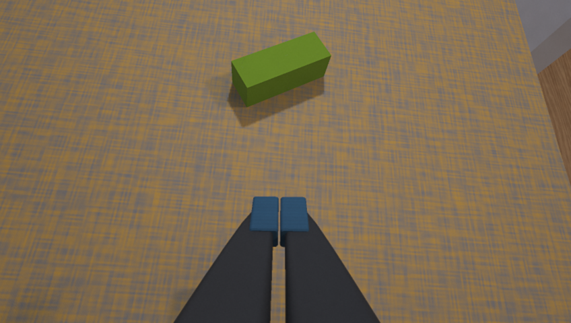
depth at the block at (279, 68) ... 31.7 centimetres
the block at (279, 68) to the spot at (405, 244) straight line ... 19.8 centimetres
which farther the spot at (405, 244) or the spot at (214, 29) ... The spot at (214, 29)
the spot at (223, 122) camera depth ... 32.5 centimetres
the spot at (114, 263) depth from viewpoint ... 26.5 centimetres
